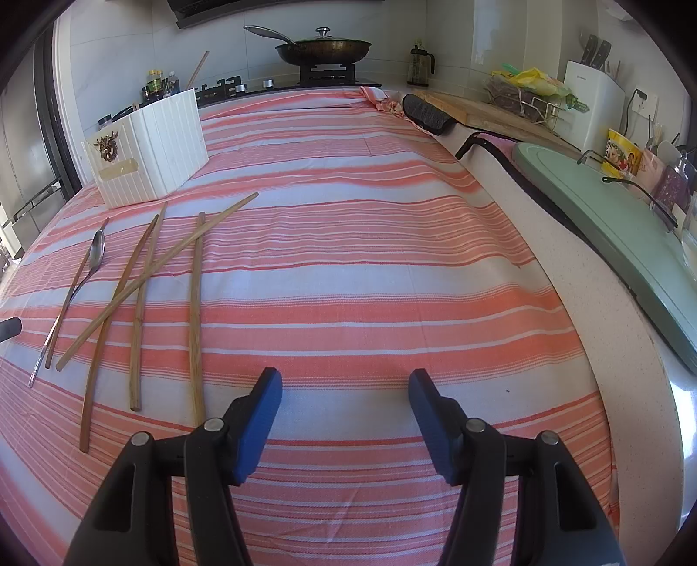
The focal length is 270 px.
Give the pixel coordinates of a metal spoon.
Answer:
(97, 250)

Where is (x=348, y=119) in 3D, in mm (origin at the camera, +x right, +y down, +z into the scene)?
(10, -352, 435)

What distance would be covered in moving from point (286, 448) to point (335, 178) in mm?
241

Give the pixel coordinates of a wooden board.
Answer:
(471,106)

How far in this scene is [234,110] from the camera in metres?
0.501

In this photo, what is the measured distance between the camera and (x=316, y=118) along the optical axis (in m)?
0.454

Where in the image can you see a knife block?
(594, 100)

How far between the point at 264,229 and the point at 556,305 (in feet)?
0.729

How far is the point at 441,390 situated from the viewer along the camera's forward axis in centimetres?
11.8

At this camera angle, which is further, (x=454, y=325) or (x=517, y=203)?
(x=517, y=203)

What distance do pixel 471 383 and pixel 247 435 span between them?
105 millimetres

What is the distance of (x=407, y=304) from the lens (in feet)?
0.498

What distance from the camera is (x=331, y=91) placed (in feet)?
1.637

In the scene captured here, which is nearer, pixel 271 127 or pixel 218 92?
pixel 271 127

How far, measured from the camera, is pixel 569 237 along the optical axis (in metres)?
0.120

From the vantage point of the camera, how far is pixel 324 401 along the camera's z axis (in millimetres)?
117

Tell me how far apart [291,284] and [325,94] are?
58.5 cm

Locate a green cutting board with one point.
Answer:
(610, 217)

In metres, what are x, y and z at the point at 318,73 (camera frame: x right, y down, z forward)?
(-0.082, -0.731, 0.628)

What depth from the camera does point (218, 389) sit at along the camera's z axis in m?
0.119

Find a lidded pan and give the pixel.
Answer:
[324, 45]

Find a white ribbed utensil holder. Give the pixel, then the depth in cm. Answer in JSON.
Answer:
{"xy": [147, 147], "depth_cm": 20.6}

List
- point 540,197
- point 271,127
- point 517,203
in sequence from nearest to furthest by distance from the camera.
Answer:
point 540,197, point 517,203, point 271,127
